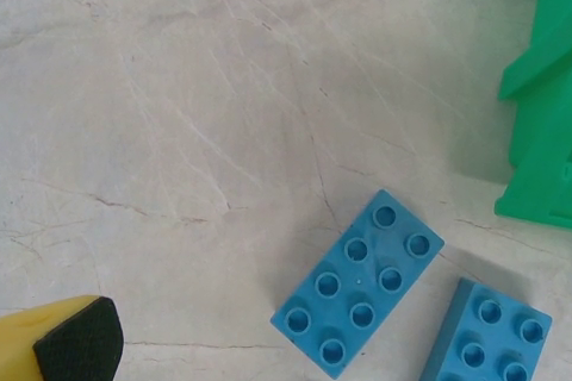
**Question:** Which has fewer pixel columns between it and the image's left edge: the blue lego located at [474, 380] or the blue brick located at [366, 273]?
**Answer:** The blue brick

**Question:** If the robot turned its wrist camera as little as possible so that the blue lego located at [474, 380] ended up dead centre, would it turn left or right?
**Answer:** Right

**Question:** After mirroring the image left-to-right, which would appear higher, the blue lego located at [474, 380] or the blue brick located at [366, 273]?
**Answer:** The blue brick

